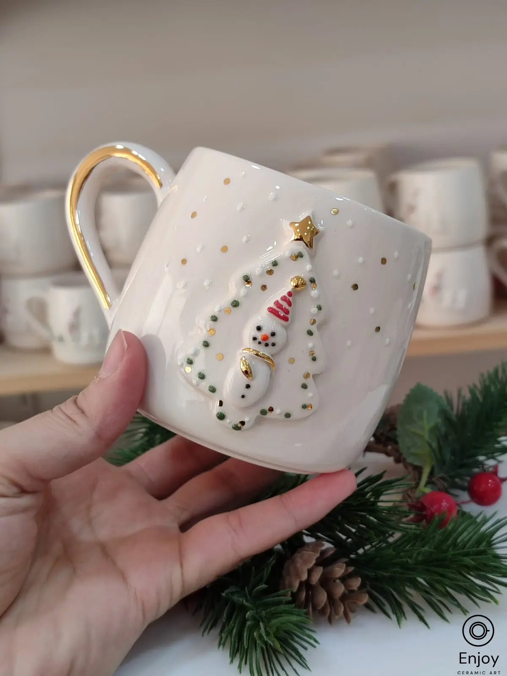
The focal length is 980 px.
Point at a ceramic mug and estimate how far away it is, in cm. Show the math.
Location: (259, 305)
Opposite edges: (83, 162), (383, 407)
Span in pixels = sqrt((383 - 83)^2 + (407 - 162)^2) = 387 px
True span ≈ 14.3 cm
Depth = focal length * true span / span in pixels = 980 * 14.3 / 387 = 36.2 cm
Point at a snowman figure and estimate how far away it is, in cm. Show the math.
Location: (260, 351)
Opposite edges: (235, 405), (298, 277)
Span in pixels = sqrt((298 - 235)^2 + (405 - 277)^2) = 143 px
True span ≈ 5.2 cm
Depth = focal length * true span / span in pixels = 980 * 5.2 / 143 = 35.6 cm
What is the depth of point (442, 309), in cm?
55.0
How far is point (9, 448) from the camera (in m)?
0.371
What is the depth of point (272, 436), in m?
0.366
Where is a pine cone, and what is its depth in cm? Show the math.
Location: (323, 583)
Opposite edges: (290, 557), (356, 609)
Span in pixels = sqrt((356 - 290)^2 + (609 - 557)^2) = 84 px
True span ≈ 3.3 cm
Depth = focal length * true span / span in pixels = 980 * 3.3 / 84 = 38.5 cm
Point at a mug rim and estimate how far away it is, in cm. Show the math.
Location: (305, 186)
Opposite edges: (195, 148), (431, 239)
Span in pixels = sqrt((431 - 195)^2 + (239 - 148)^2) = 253 px
True span ≈ 9.1 cm
Depth = focal length * true span / span in pixels = 980 * 9.1 / 253 = 35.2 cm
